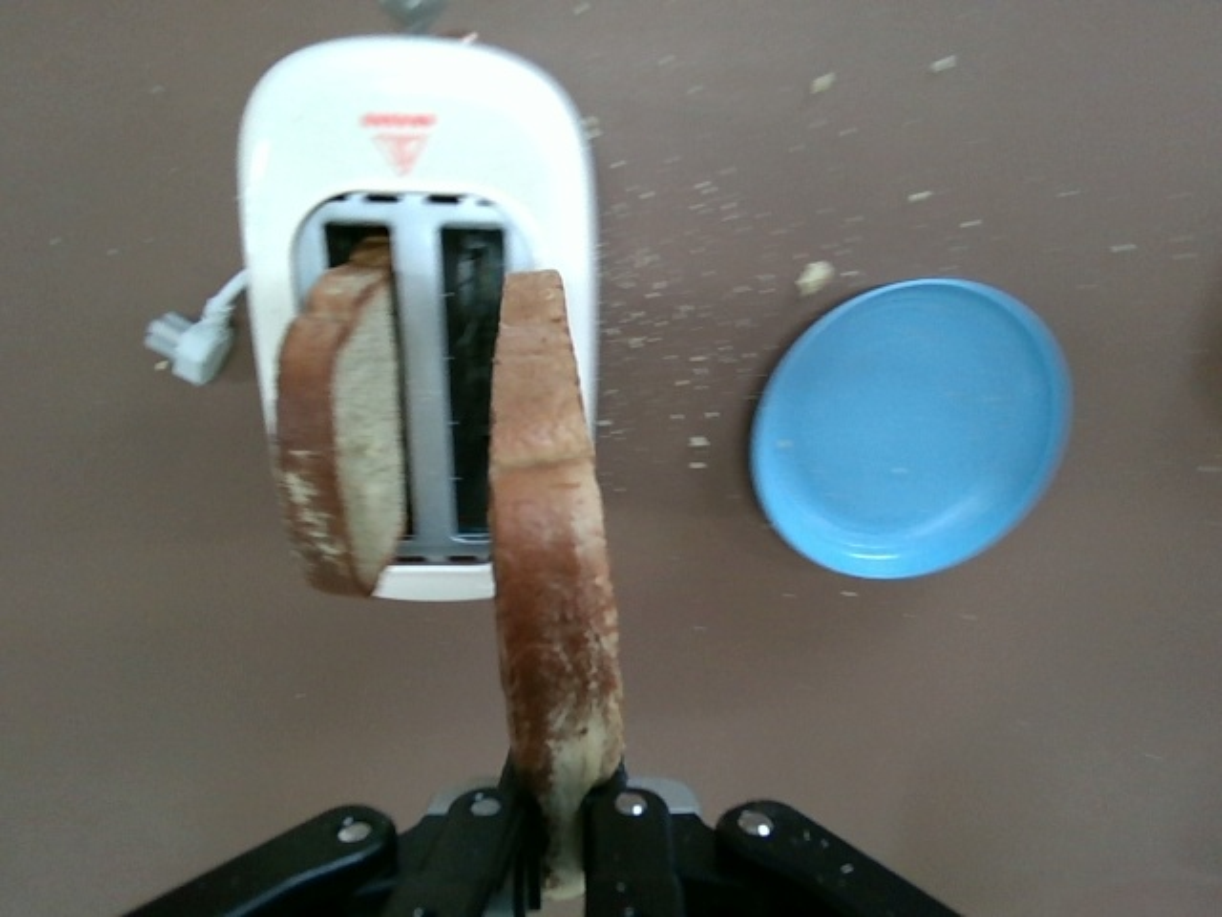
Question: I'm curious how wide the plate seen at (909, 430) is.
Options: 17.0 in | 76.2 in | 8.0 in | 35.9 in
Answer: 8.0 in

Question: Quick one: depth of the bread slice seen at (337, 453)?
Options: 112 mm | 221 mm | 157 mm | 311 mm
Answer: 221 mm

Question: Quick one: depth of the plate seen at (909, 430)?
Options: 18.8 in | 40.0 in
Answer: 18.8 in

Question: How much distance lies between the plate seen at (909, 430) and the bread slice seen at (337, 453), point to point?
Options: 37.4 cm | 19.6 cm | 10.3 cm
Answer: 37.4 cm

